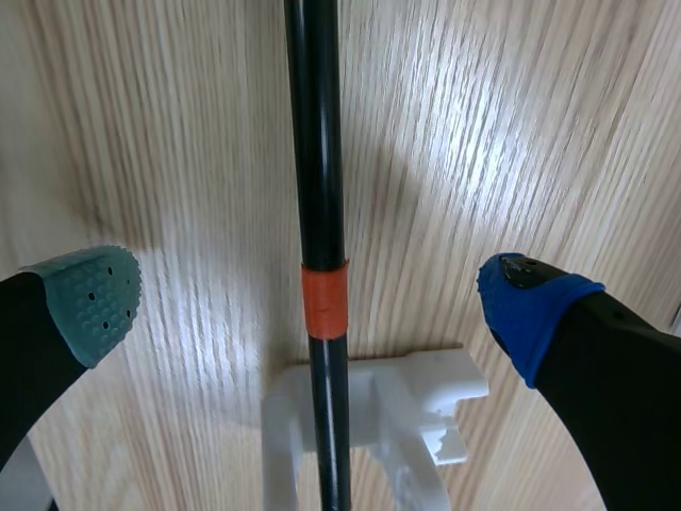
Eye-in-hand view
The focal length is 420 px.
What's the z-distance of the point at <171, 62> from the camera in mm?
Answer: Estimated at 103 millimetres.
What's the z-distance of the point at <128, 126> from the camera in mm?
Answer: Estimated at 109 millimetres.
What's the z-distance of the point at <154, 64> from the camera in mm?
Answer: Estimated at 103 millimetres.
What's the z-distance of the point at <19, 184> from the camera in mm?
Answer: Estimated at 111 millimetres.
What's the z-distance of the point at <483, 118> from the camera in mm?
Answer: Estimated at 126 millimetres.
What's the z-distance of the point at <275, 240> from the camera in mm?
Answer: Estimated at 133 millimetres.
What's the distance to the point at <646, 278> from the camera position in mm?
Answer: Depth: 173 millimetres.
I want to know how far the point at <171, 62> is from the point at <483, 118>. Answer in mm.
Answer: Roughly 88 millimetres in a straight line.
